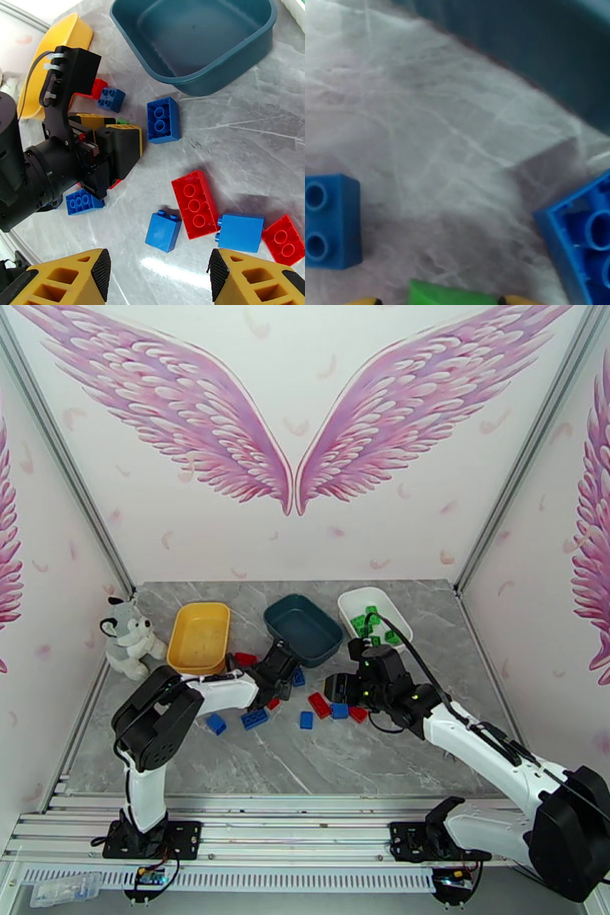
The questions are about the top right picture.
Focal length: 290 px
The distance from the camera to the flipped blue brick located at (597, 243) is 8.2 cm.
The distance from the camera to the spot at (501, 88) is 11.4 cm.
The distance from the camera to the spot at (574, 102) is 9.7 cm.
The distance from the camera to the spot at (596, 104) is 8.6 cm.
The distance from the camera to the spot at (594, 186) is 8.6 cm.
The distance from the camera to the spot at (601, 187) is 8.9 cm.
